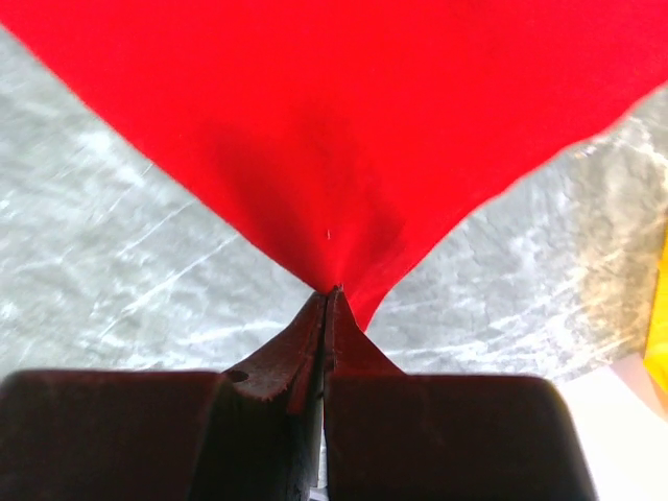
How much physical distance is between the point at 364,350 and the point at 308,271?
7.8 centimetres

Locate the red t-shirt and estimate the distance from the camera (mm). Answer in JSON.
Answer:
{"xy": [344, 137], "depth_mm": 139}

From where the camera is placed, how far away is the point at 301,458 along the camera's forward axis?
0.065 m

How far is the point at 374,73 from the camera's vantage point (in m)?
0.126

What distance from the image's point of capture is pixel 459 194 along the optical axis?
0.553 feet

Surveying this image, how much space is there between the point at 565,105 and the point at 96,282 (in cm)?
19.0

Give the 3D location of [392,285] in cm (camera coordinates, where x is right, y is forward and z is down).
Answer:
(2.4, 19.8, 1.8)

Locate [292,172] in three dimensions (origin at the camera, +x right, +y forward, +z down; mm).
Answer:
(-17, 145, -27)

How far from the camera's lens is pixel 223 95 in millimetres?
122

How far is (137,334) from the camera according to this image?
0.609ft

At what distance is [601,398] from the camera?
0.368 meters

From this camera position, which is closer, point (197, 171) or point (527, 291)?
point (197, 171)

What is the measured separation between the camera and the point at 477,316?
0.801 feet

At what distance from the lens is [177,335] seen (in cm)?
19.2

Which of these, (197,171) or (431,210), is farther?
(431,210)

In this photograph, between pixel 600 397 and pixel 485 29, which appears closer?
pixel 485 29

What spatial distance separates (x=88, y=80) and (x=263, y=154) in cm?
5.3

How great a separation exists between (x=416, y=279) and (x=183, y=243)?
0.364ft
